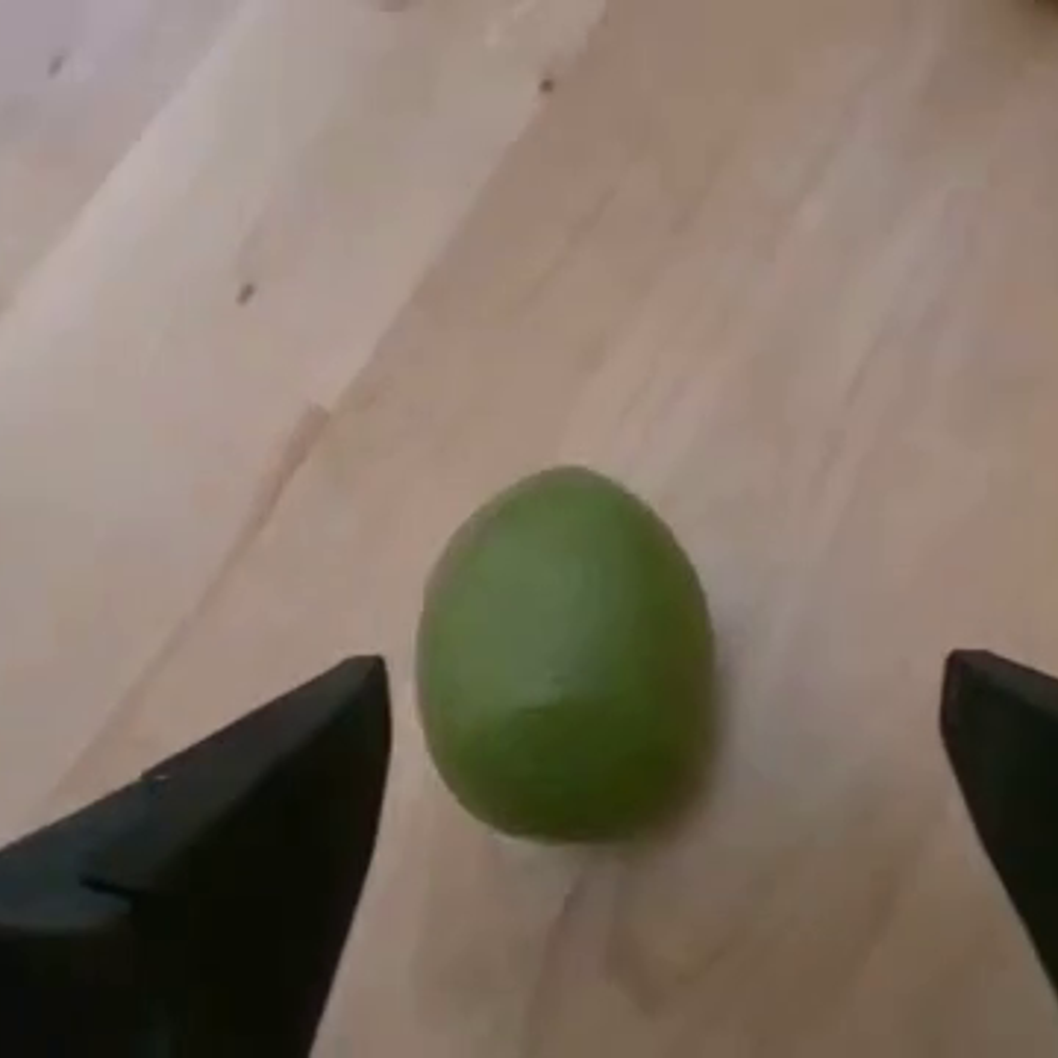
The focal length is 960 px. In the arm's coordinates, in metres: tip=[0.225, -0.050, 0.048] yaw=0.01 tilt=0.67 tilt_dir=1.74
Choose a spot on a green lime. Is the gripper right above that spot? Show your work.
Green lime: pixel (568, 636)
Going straight down, the gripper lands at: (669, 736)
Gap right in the image ~ -0.014 m
Gap up in the image ~ 0.013 m
Image right, in the arm's axes = (cos(yaw), sin(yaw)) = (cos(0.01), sin(0.01)) = (1.000, 0.010)
Image up, in the arm's axes = (-sin(yaw), cos(yaw)) = (-0.010, 1.000)
Move = gap right * image right + gap up * image up = -0.014 * (1.000, 0.010) + 0.013 * (-0.010, 1.000) = (-0.014, 0.013) m
New position = tip + move = (0.225, -0.050) + (-0.014, 0.013) = (0.211, -0.037) m
Distance to move = sqrt((-0.014)**2 + 0.013**2) = 0.019 m
Lined up (within 0.02 m)? 0.019 < 0.02, so yes
